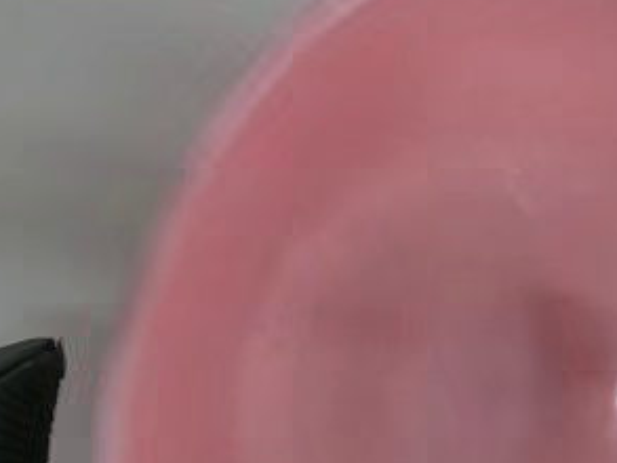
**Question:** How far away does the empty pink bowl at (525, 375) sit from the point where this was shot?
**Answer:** 14.0cm

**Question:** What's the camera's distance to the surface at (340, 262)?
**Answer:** 12.7cm

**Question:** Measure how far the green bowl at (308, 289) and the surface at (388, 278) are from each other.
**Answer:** This photo doesn't show any green bowl.

